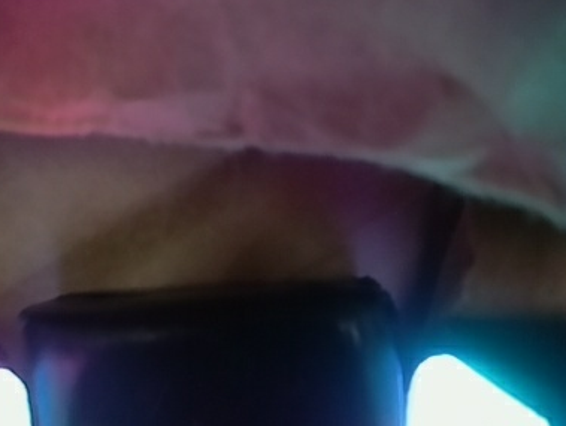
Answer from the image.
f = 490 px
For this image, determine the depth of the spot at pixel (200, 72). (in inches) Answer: The camera is separated from the spot at pixel (200, 72) by 3.5 inches.
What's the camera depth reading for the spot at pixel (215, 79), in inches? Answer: Along the camera's viewing axis, the spot at pixel (215, 79) is 3.5 inches out.
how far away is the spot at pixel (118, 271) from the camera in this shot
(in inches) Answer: From the lens, the spot at pixel (118, 271) is about 3.4 inches away.
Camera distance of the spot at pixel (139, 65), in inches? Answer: The z-distance from the camera to the spot at pixel (139, 65) is 3.4 inches.
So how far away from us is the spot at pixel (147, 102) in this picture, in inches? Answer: From the viewpoint of this photo, the spot at pixel (147, 102) is 3.4 inches away.
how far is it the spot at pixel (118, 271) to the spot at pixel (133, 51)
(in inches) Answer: The 3D distance between the spot at pixel (118, 271) and the spot at pixel (133, 51) comes to 1.6 inches.
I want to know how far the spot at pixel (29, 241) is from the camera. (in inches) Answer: The spot at pixel (29, 241) lies at roughly 3.4 inches from the camera.
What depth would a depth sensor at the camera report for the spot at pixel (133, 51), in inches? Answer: The camera depth at the spot at pixel (133, 51) is 3.4 inches.
